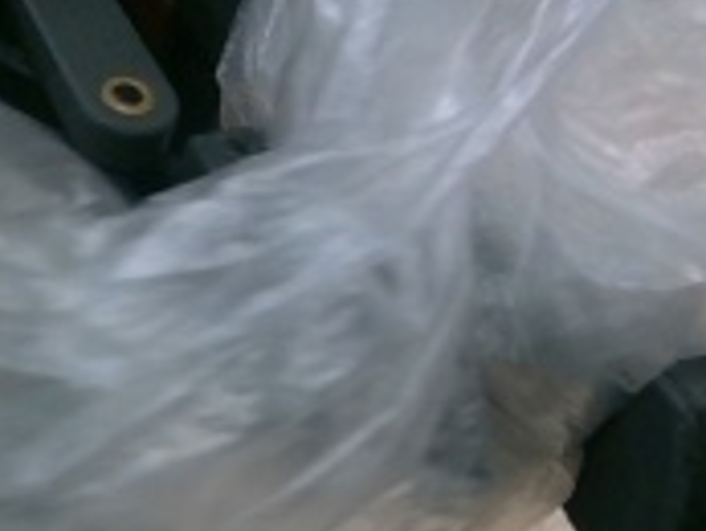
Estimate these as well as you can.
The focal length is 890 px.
**is the camera less than 14 centimeters away from the bag seen at <22, 369>
(yes/no)**
Yes

**For this image, determine the depth of the point at <83, 357>. Roughly is fine.**
Around 6 centimeters

**Would the point at <234, 394> be more than 5 centimeters from the camera in this shot? (yes/no)**
Yes

**how far the point at <426, 218> from the bag seen at <22, 369>
Roughly is fine.**
Around 3 centimeters

**The point at <234, 394> is how far from the point at <646, 398>? Roughly is fine.**
Around 4 centimeters

**How far do you reckon the point at <638, 169> is from the point at <263, 394>? Roughly is fine.**
Around 4 centimeters

**Please estimate how far the point at <83, 357> lies from the point at <569, 251>. Roughly is fine.**
Around 4 centimeters

